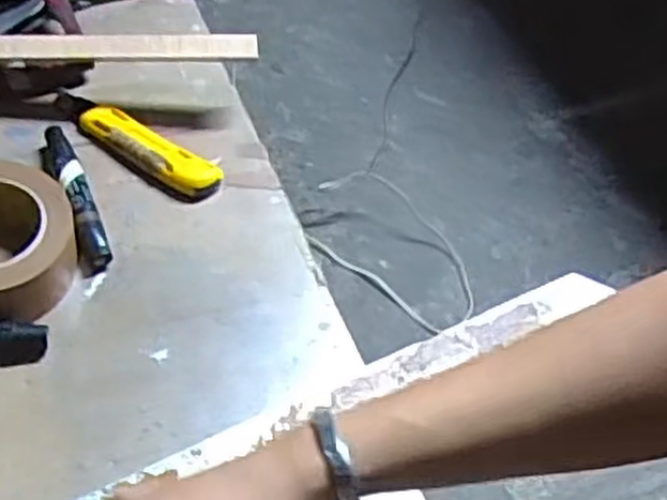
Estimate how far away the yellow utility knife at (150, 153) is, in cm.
68.3
